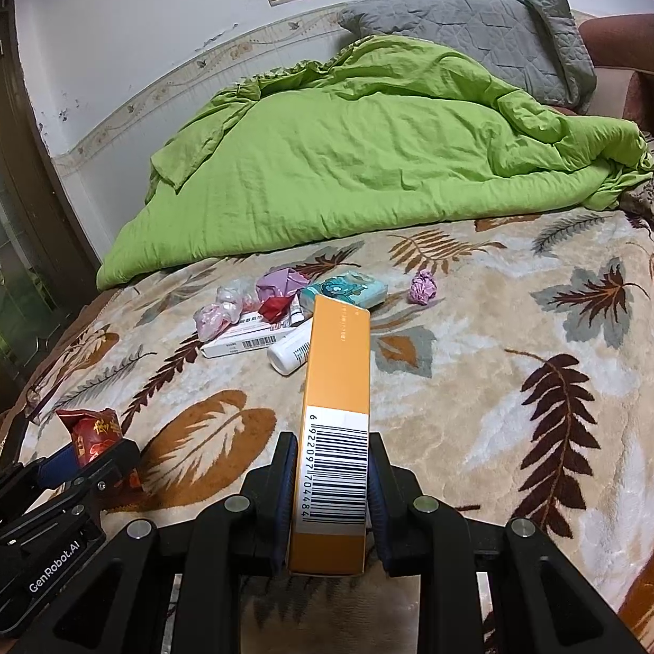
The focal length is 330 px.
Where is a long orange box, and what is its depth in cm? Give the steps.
Pixel: (335, 410)
Opposite edges: (299, 433), (368, 438)
Apparent size = √((368 − 299)² + (438 − 433)²) = 69 px
True size ≈ 2.4 cm
Distance = focal length × true size / apparent size = 330 × 2.4 / 69 = 11.5 cm
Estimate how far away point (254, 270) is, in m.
0.51
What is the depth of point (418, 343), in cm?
26.9
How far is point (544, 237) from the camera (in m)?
0.36
